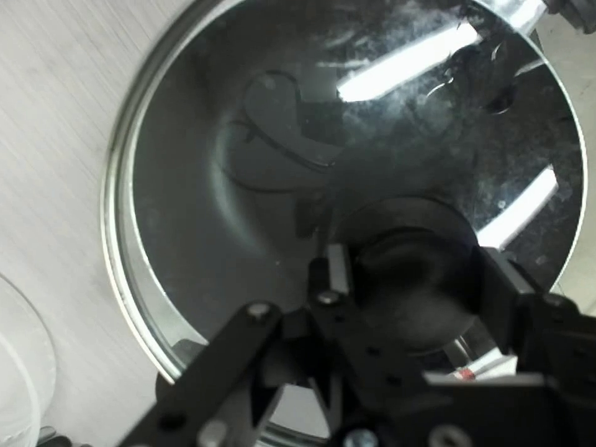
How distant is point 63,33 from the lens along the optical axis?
1.081ft

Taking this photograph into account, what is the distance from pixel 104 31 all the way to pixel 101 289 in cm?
21.0

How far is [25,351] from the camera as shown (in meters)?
0.419

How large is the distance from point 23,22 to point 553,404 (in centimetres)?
38.4

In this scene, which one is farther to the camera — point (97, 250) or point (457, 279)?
point (97, 250)

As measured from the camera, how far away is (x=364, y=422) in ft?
0.283

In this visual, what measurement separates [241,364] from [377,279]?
6.9cm

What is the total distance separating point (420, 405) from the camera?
0.260 feet

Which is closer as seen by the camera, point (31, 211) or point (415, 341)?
point (415, 341)

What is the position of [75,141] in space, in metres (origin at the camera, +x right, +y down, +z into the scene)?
(-0.168, -0.062, 0.357)

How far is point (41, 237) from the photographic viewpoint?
0.392 meters

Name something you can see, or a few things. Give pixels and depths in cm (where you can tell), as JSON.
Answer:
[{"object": "knob", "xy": [415, 285], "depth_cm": 15.4}, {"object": "lid", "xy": [276, 149]}]

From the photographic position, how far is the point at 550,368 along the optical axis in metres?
0.091

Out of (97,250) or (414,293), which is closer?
(414,293)

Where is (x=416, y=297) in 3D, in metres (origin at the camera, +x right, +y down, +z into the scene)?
(0.041, 0.026, 0.155)

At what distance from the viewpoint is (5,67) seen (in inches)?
13.50

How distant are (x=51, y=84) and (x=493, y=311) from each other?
33.9 cm

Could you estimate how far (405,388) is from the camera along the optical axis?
0.085 metres
